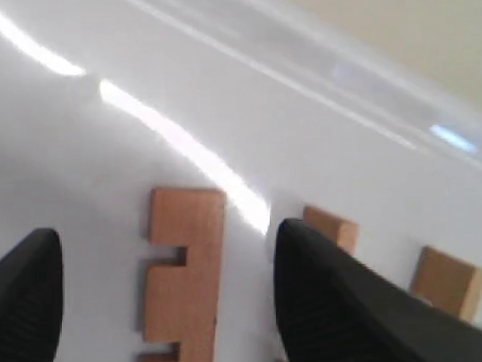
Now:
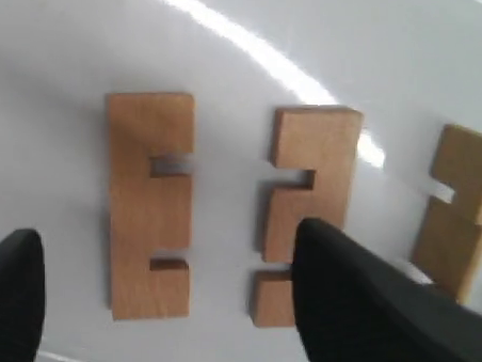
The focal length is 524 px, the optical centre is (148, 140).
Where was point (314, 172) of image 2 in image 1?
[185, 249]
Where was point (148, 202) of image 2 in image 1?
hidden
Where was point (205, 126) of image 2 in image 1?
[85, 204]
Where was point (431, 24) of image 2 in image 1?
[280, 120]
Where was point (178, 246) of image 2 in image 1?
hidden
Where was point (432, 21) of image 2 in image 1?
[281, 118]
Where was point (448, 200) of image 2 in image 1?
hidden
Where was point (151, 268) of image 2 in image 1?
hidden
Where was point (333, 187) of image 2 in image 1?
[205, 263]
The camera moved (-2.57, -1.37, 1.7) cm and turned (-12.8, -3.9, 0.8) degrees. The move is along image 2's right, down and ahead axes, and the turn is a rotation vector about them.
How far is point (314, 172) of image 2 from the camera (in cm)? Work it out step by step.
Match in image 1: (185, 249)
Lens distortion: small
Corrected for the turn = (185, 249) rotated by (12.8, 3.9, -0.8) degrees = (221, 130)
Parallax in x = 221 - 314 = -93 px
Pixels from centre = 221 - 148 = 73 px
Depth = (focal length × move right - pixels from centre × move ahead) / parallax = (524 × (-2.57) - 73 × 1.7) / (-93) = (-1346.68 - 124.1) / (-93) = -1470.78 / (-93) = 15.8 cm
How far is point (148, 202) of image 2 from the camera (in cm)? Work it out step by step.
Match in image 1: hidden, so can't triangulate
Depth by eye ≈ 15.8 cm
